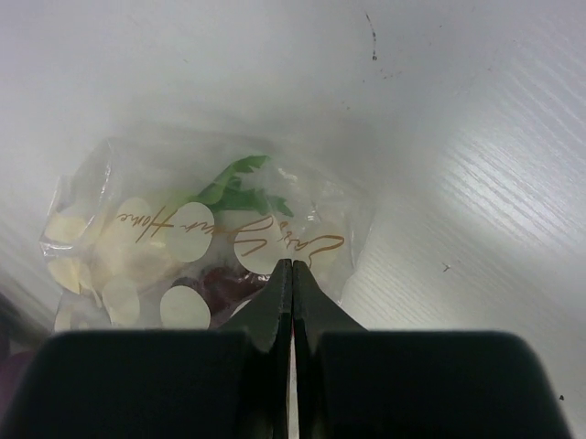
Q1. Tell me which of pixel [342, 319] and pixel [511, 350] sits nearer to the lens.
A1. Pixel [511, 350].

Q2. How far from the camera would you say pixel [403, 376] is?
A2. 3.2 centimetres.

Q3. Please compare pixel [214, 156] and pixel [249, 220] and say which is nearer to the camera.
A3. Pixel [249, 220].

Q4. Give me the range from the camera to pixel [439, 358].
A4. 3.3 centimetres.

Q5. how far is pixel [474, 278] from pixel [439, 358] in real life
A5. 18.7 centimetres.

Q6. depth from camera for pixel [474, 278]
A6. 19.8 centimetres.

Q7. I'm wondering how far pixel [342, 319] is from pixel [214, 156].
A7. 17.3 centimetres.

